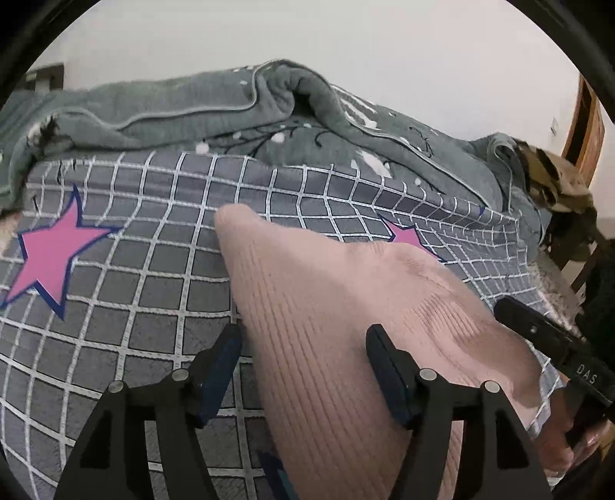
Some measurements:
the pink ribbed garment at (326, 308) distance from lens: 13.6cm
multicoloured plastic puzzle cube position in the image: not visible
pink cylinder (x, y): pink cylinder not visible
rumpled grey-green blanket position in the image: (192, 108)
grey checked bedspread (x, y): (153, 289)
